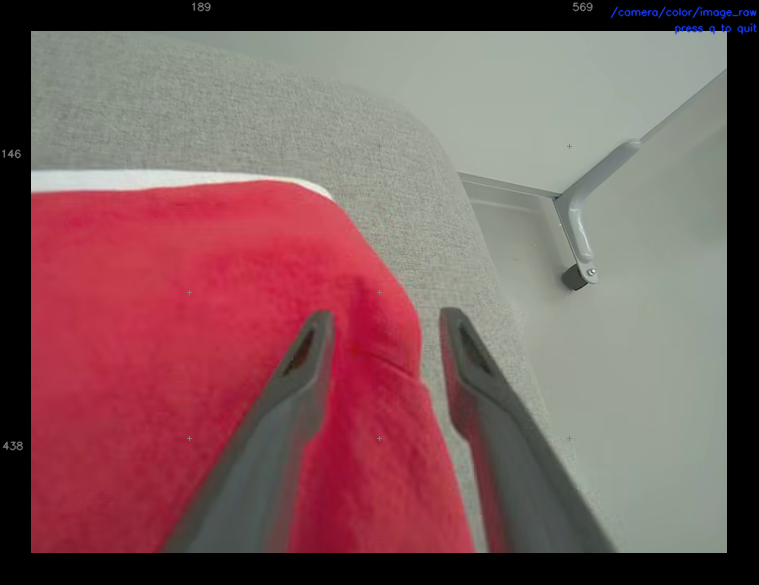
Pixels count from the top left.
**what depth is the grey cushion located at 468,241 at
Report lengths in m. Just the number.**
0.247

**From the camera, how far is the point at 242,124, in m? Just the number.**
0.197

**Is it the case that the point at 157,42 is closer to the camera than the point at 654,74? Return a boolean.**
true

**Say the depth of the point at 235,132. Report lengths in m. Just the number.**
0.192

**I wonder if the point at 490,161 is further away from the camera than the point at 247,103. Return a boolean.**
true

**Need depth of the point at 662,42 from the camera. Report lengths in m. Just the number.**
0.615

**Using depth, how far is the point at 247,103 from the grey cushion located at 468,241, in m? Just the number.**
0.148

